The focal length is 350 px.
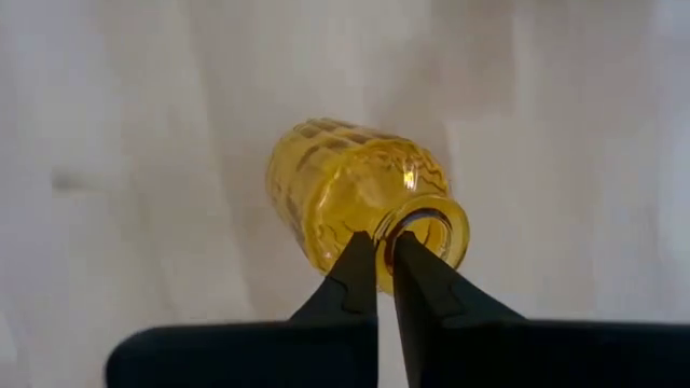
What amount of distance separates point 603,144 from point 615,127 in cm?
1.3

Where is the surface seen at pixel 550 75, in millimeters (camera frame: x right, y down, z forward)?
(125, -74, 214)

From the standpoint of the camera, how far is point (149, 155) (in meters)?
0.200

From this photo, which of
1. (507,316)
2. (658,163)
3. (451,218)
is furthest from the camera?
(658,163)

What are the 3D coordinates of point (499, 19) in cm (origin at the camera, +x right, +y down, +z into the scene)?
(9.0, -10.4, 20.6)

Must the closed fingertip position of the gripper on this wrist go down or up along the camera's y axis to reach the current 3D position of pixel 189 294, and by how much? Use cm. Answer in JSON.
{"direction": "down", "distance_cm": 4.3}

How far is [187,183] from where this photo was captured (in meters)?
0.204

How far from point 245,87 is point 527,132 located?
17.4cm

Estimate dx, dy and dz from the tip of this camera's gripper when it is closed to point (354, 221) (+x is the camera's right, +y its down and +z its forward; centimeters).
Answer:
(-0.8, -1.0, 1.0)

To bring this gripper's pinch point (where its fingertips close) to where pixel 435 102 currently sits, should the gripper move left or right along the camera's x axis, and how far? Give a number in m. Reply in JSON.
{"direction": "right", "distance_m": 0.042}

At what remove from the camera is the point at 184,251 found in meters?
0.211

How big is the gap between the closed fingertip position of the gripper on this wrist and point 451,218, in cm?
3.0

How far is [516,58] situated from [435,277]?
0.616ft

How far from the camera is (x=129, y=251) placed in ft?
0.681

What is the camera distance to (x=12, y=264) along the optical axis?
0.665ft

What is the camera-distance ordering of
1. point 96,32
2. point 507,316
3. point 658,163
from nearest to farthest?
point 507,316, point 96,32, point 658,163

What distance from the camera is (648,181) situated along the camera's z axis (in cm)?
23.2

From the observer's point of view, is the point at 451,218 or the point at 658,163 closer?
the point at 451,218

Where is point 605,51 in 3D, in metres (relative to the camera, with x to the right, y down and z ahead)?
(0.160, -0.089, 0.215)

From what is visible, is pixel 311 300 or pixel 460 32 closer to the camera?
pixel 311 300

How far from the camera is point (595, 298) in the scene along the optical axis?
0.242m

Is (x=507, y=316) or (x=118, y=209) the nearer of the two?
(x=507, y=316)

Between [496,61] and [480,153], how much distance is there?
55 millimetres

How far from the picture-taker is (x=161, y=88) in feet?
0.639

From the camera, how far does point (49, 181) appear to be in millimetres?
197

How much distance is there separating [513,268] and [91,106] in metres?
0.275

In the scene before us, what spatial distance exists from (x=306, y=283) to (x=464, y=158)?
0.412 feet
